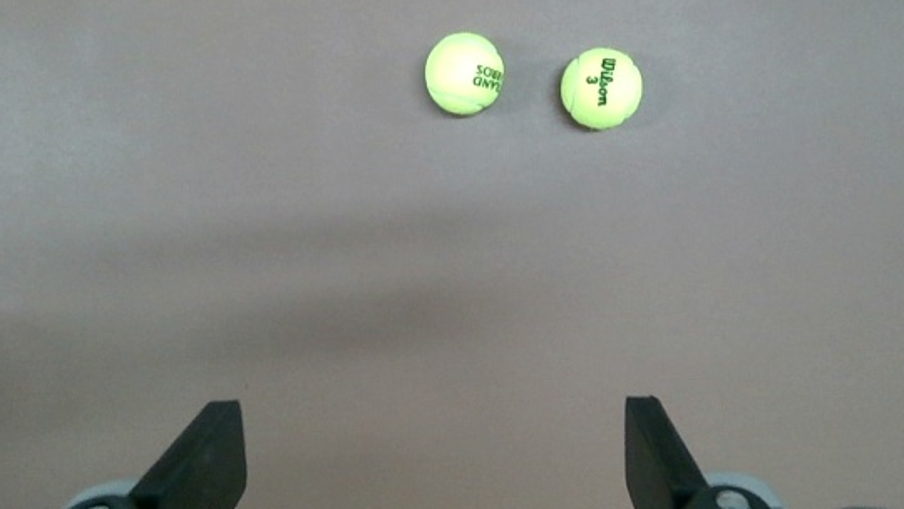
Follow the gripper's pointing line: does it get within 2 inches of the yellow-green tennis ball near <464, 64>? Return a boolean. False
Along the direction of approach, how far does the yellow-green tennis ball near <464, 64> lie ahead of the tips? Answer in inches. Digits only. 15.2
